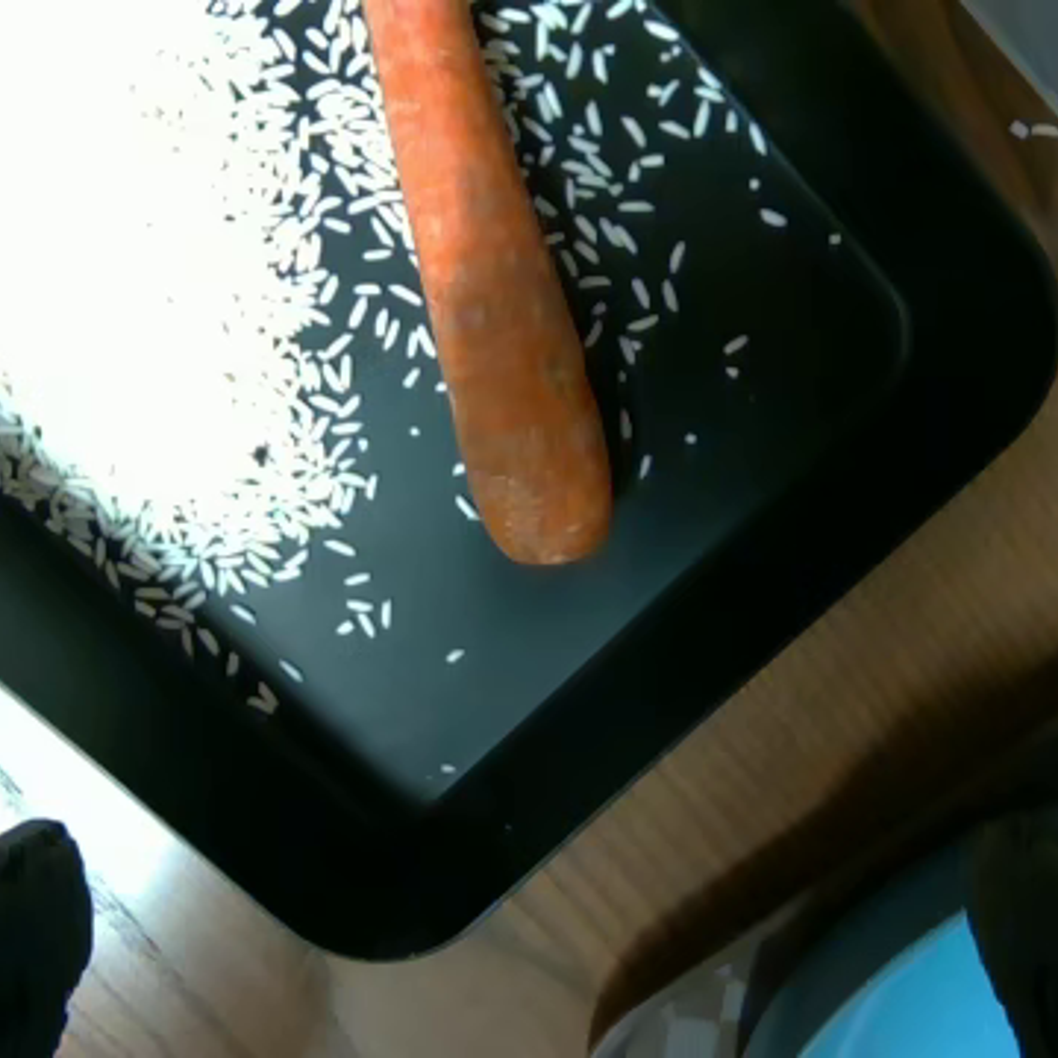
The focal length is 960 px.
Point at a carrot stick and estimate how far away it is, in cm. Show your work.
Position in the image: (530, 439)
Edge pixels: (425, 291), (548, 261)
Size in the image = √((548 − 425)² + (291 − 261)²) = 127 px
Real size ≈ 2.4 cm
Distance from the camera = focal length × real size / size in the image = 960 × 2.4 / 127 = 18.1 cm
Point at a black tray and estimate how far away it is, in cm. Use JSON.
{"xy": [380, 841], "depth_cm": 21.9}
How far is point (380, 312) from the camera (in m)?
0.198
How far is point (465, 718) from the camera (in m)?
0.218
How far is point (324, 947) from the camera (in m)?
0.180
